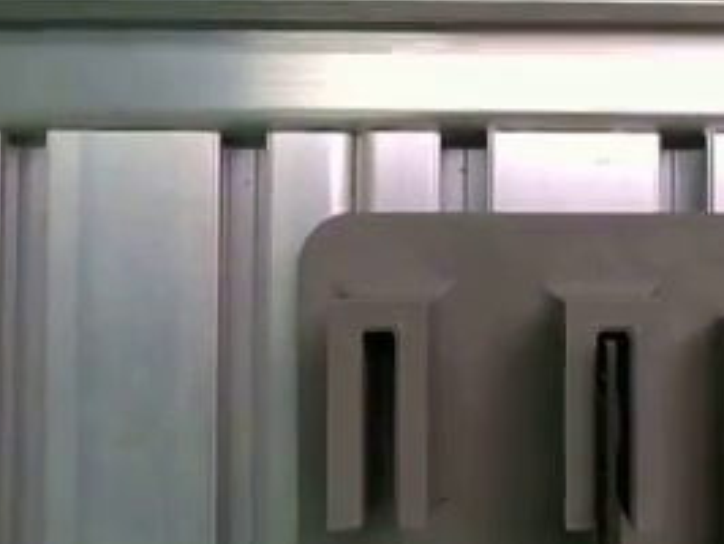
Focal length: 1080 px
The depth of the spot at (12, 270) exceeds that of the spot at (638, 335) by 41 millimetres.
Along the camera's viewing axis, the spot at (208, 512) is 197 millimetres out.
The spot at (371, 265) lies at a distance from the spot at (638, 335) of about 50 millimetres.
The estimated depth of the spot at (591, 183) from the camera is 189 millimetres.
The distance from the camera to the spot at (502, 150) is 191 millimetres.
The spot at (371, 265) lies at roughly 188 millimetres from the camera.
